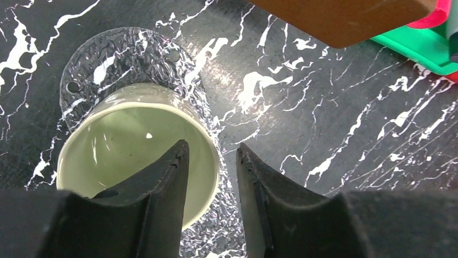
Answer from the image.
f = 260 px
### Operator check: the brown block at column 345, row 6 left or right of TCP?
right

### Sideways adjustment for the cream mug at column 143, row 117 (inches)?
left: 2.3 in

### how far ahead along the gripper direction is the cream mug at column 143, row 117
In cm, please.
5.5 cm

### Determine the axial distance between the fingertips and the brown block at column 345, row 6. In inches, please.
1.7 in

